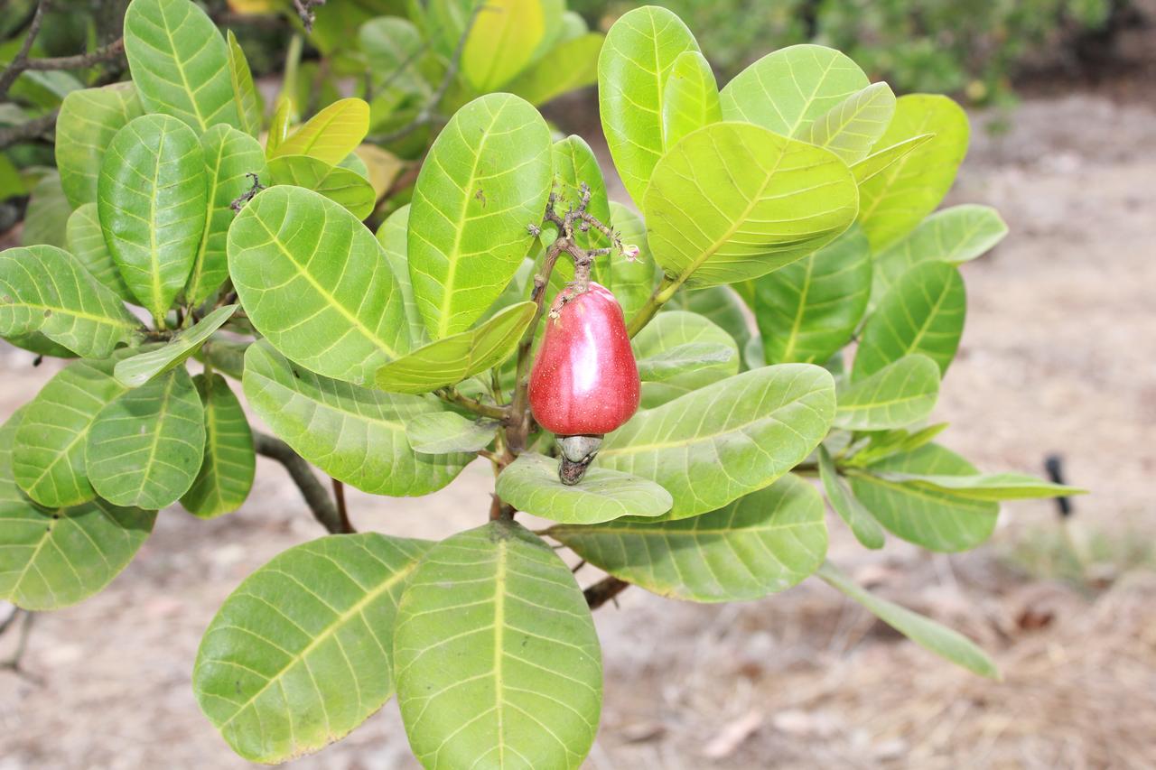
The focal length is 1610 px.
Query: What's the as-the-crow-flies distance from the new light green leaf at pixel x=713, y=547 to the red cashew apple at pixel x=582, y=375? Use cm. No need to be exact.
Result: The distance is about 16cm.
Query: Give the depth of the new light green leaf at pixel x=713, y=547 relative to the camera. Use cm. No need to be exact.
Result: Its depth is about 82cm.
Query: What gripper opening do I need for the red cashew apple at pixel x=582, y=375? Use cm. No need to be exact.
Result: Best guess: 5cm.
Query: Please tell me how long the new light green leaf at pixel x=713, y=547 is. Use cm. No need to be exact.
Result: close to 14cm
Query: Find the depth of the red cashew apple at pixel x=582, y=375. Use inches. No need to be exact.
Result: Roughly 28in from the viewpoint.
